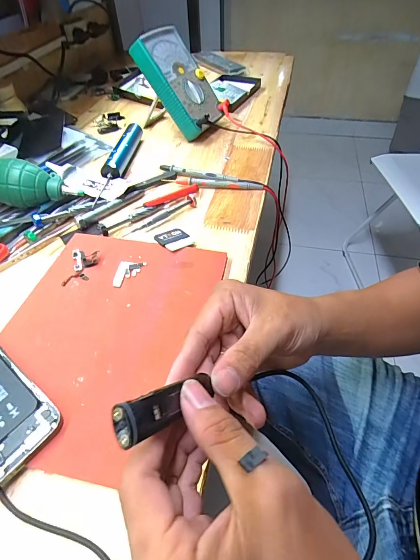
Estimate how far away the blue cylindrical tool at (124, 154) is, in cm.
53.0
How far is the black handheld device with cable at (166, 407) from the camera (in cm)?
15.5
